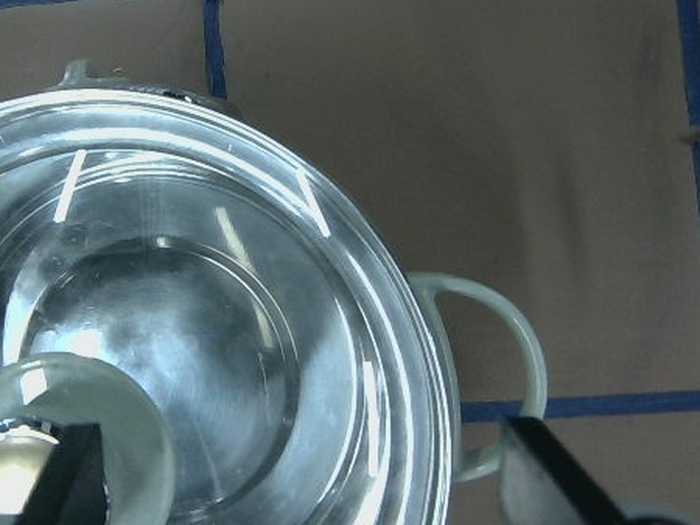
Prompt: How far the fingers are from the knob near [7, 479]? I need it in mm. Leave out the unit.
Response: 83

